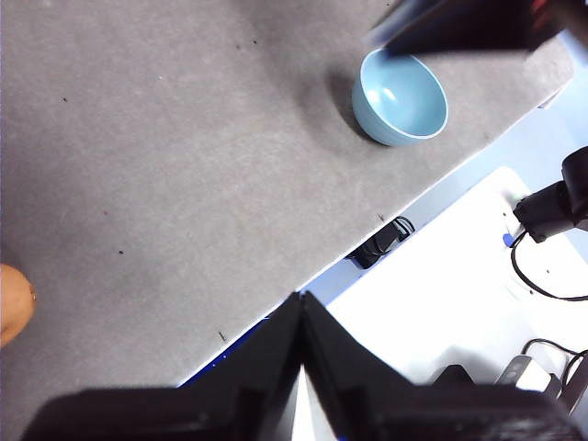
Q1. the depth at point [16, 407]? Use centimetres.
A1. Approx. 28.3 cm.

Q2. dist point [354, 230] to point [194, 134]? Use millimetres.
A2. Approx. 193 mm.

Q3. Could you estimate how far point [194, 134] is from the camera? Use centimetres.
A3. Approx. 41.0 cm.

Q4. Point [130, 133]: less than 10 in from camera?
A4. No.

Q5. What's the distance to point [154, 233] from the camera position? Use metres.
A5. Approx. 0.362 m.

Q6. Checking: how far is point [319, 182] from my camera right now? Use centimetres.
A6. Approx. 45.4 cm.

